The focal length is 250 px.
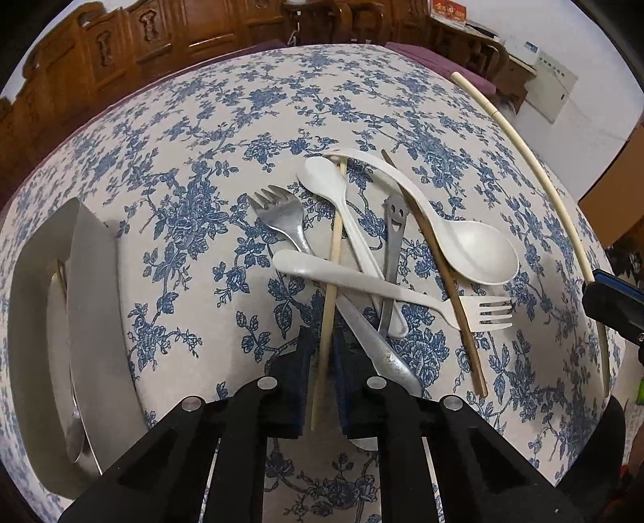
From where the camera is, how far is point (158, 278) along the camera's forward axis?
145mm

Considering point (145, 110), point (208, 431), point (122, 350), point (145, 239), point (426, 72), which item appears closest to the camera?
point (208, 431)

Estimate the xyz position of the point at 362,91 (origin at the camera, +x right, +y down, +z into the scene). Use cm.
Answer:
(5.4, -24.2, 26.0)

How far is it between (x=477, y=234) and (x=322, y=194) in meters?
0.115

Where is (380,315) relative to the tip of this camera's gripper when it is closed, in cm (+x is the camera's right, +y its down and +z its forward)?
(3.4, -1.1, 0.7)

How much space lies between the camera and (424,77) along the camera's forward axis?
12.43 inches

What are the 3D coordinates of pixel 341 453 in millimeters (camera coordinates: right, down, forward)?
(10, 96, 107)

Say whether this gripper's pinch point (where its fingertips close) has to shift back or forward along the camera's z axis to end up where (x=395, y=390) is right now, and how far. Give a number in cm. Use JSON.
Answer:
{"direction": "back", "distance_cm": 5.7}

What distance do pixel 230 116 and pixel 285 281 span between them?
218 mm

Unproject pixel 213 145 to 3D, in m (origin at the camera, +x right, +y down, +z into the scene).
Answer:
(-0.107, -0.127, 0.204)

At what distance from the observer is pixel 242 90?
260 millimetres

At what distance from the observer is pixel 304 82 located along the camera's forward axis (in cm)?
26.9

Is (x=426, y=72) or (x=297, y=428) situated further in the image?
(x=426, y=72)

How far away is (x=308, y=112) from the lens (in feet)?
0.750

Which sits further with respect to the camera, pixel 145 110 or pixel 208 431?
pixel 145 110

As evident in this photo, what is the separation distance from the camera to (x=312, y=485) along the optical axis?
0.321ft

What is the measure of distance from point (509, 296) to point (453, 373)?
7.9 cm

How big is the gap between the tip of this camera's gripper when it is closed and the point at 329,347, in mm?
7

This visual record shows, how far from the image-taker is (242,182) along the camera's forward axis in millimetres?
180

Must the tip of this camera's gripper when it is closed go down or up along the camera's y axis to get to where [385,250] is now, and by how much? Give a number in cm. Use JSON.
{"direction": "up", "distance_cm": 5.0}

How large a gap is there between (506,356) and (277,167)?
0.225 m

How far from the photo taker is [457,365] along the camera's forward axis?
0.416 ft

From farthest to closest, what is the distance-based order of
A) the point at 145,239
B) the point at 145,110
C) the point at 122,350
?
the point at 145,110 > the point at 145,239 > the point at 122,350

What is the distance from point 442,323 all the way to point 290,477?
12.7 cm

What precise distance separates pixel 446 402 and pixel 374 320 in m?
0.075

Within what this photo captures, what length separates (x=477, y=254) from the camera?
0.474 feet

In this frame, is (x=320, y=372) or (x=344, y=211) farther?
(x=344, y=211)
